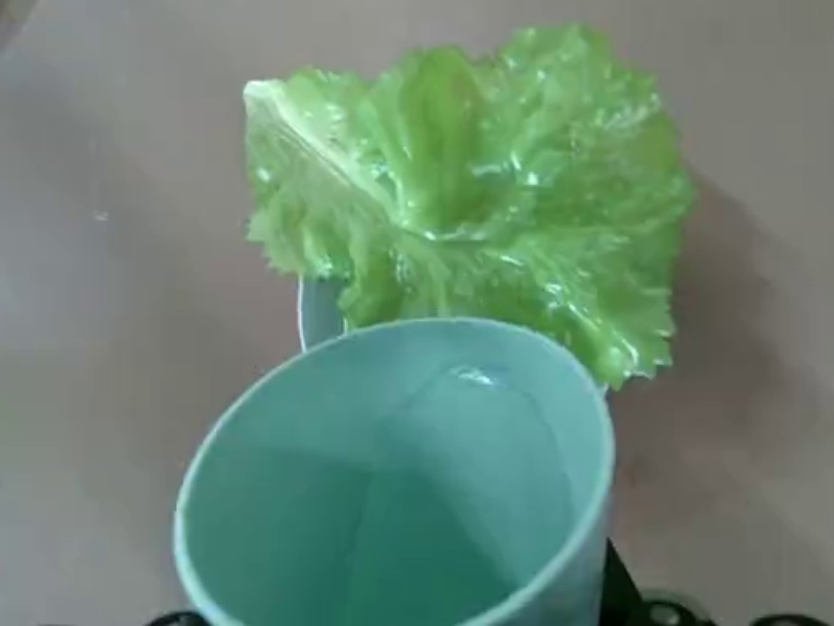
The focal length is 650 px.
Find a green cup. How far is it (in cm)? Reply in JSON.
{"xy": [398, 495], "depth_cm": 15.2}
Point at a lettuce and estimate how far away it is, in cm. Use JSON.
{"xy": [483, 187], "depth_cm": 19.4}
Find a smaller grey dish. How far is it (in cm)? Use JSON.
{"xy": [318, 312], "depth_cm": 23.3}
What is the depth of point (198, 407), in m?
0.311
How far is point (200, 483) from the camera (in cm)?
11.2
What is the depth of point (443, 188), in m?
0.191
